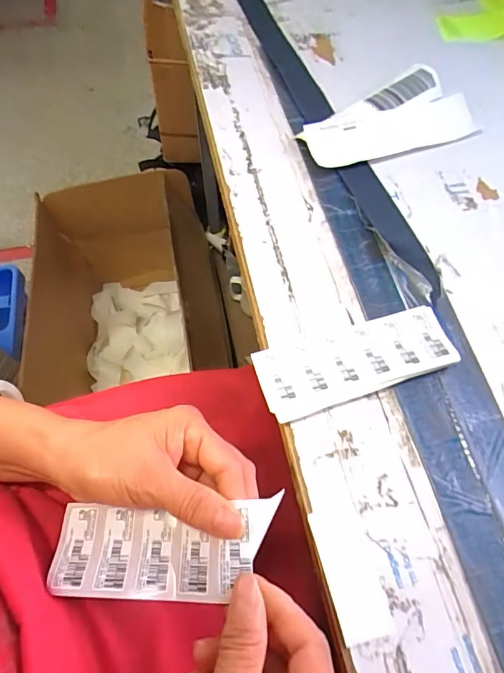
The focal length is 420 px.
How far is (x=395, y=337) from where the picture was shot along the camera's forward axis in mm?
342

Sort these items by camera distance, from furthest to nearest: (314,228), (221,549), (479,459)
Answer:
1. (314,228)
2. (479,459)
3. (221,549)

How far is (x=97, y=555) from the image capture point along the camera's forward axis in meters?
0.254

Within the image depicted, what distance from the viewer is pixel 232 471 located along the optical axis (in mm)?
252

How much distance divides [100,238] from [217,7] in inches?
24.31

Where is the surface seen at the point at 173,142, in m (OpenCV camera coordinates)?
(-0.191, -0.470, 1.014)

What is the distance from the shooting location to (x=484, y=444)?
1.031ft

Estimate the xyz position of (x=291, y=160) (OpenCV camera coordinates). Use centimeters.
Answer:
(4.3, -19.1, 45.6)

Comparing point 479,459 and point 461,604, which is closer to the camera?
point 461,604

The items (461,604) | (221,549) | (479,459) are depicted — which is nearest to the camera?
(221,549)

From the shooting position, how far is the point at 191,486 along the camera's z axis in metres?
0.238

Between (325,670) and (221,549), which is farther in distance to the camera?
(221,549)

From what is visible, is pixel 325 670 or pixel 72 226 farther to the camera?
pixel 72 226

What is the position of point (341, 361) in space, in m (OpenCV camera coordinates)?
(0.071, 0.020, 0.332)

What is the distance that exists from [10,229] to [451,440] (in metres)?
1.426

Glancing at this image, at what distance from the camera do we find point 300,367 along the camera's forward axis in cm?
33.1

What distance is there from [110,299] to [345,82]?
85.1 cm

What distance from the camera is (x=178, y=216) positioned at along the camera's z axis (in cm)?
101.9

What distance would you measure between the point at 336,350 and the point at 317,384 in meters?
0.035

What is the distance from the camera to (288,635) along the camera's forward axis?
0.205 m

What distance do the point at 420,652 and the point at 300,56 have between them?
644 millimetres

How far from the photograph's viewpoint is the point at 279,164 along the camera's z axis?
454mm

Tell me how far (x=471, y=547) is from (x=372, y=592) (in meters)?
0.073
